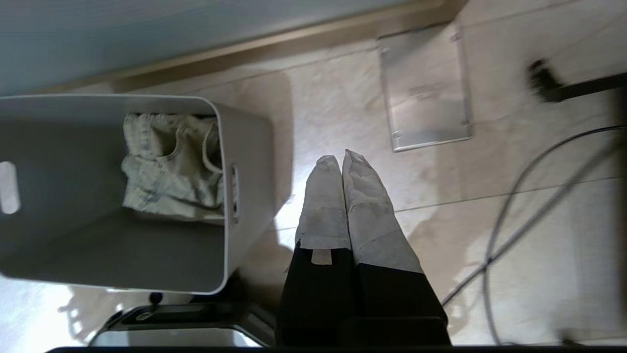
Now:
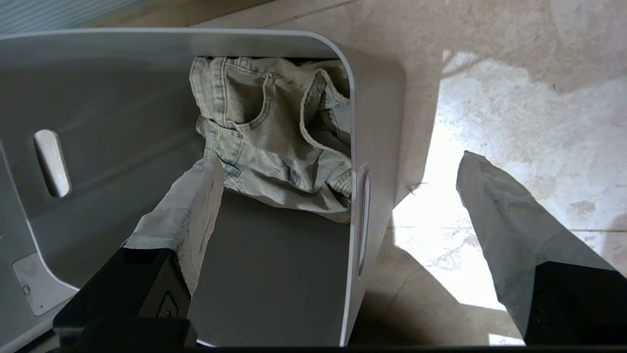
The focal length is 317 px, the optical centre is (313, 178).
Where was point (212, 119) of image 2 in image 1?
[139, 155]
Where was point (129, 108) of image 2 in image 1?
[69, 150]
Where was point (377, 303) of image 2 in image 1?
[273, 295]
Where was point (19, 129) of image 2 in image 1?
out of view
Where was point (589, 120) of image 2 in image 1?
[374, 147]
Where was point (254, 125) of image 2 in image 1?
[171, 157]
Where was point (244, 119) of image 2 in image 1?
[163, 154]
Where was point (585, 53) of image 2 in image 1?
[364, 111]
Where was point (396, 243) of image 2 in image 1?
[280, 242]
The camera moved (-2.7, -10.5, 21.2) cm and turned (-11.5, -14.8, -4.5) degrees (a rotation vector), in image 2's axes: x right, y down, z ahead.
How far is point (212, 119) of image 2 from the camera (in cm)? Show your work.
In image 1: (139, 155)
Lens distortion: small
Without the rotation = (139, 155) rotated by (11.5, 14.8, 4.5) degrees = (235, 85)
Disparity in y = 85 - 119 = -34 px
Pixels from centre = 85 - 178 = -93 px
Depth = (focal length * move down - pixels from centre * move ahead) / disparity = (317 * (-10.5) - (-93) * 21.2) / (-34) = (-3328.5 - (-1971.6)) / (-34) = -1356.9 / (-34) = 39.9 cm
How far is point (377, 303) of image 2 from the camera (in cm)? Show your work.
In image 1: (273, 295)
Lens distortion: small
Without the rotation = (273, 295) rotated by (11.5, 14.8, 4.5) degrees = (349, 226)
Disparity in y = 226 - 303 = -77 px
Pixels from centre = 226 - 178 = 48 px
Depth = (focal length * move down - pixels from centre * move ahead) / disparity = (317 * (-10.5) - 48 * 21.2) / (-77) = (-3328.5 - 1017.6) / (-77) = -4346.1 / (-77) = 56.4 cm
